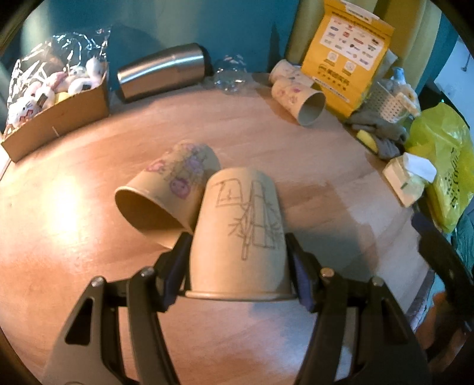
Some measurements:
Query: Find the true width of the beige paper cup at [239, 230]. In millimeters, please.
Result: 53
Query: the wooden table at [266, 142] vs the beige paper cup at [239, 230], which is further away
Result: wooden table
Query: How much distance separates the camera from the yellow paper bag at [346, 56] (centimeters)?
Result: 23.0
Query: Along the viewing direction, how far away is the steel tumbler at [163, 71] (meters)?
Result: 0.235
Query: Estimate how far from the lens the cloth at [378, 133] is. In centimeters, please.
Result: 26.7
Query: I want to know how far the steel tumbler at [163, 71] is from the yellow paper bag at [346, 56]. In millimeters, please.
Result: 346
